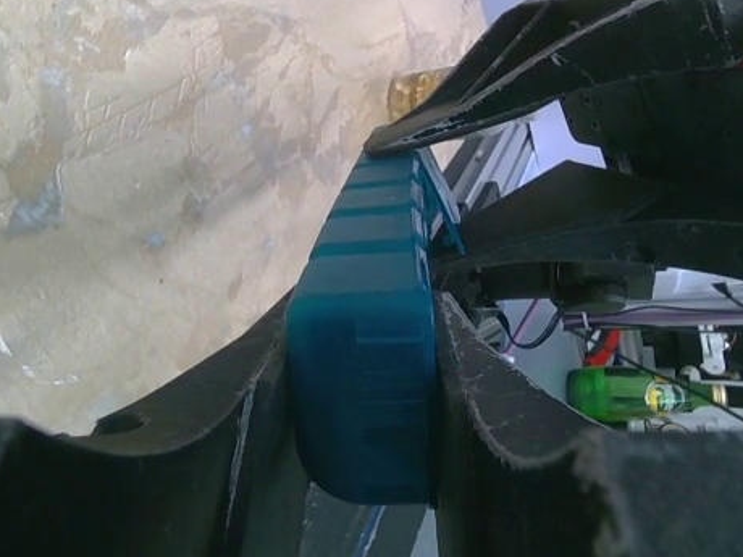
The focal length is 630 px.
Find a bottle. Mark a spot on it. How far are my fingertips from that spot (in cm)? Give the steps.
Where the fingertips would meet: at (372, 304), depth ≈ 14.8 cm
Bottle: at (614, 396), depth ≈ 82.1 cm
Forward = object depth - fingertip depth = 82.1 - 14.8 = 67.3 cm
Right of the fingertips ≈ 27.9 cm
Down from the fingertips ≈ 23.2 cm
Total distance = sqrt(forward^2 + right^2 + down^2) = sqrt(67.3^2 + 27.9^2 + 23.2^2) = 76.5 cm
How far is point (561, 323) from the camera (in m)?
0.829
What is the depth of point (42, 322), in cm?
19.3
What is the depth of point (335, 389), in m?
0.102
